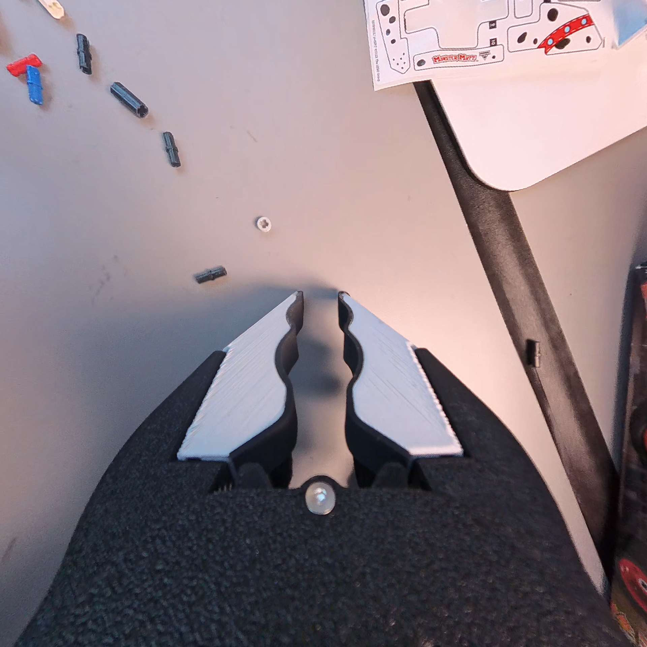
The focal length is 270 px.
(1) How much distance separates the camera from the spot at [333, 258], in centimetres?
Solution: 16
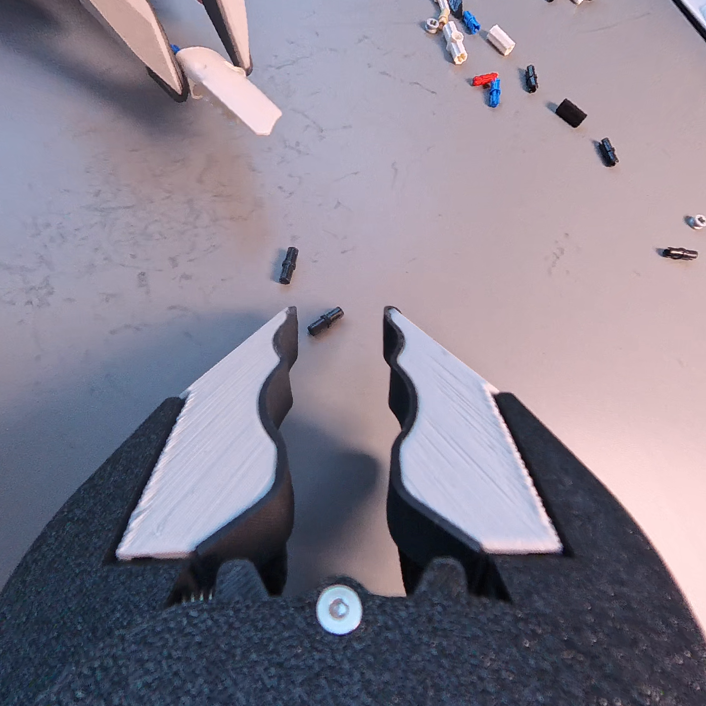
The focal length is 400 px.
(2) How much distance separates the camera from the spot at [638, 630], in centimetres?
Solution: 5
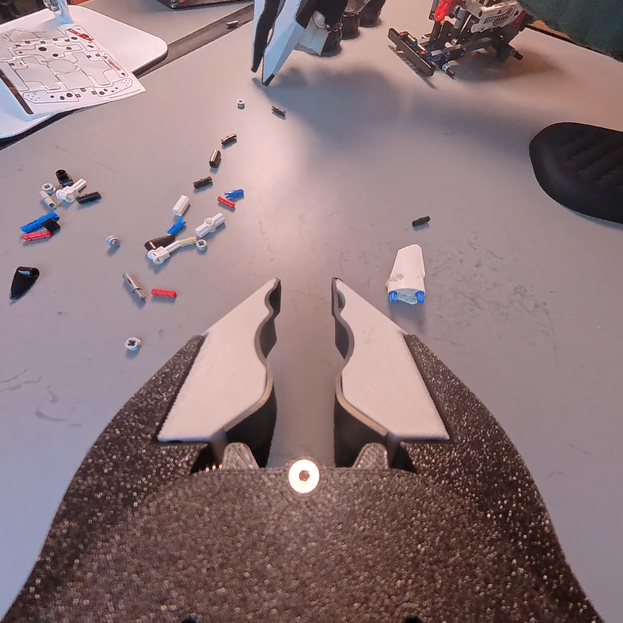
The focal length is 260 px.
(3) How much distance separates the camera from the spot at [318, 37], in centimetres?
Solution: 27
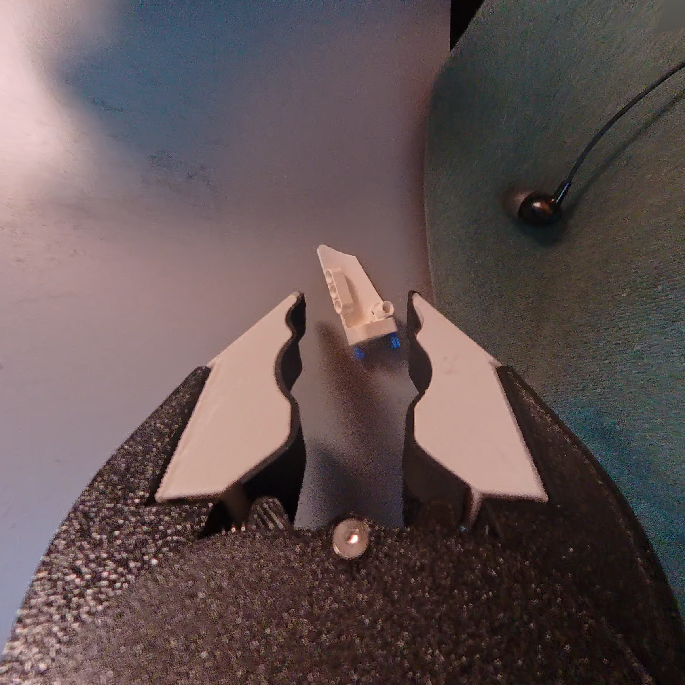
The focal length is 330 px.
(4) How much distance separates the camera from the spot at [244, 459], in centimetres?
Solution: 7
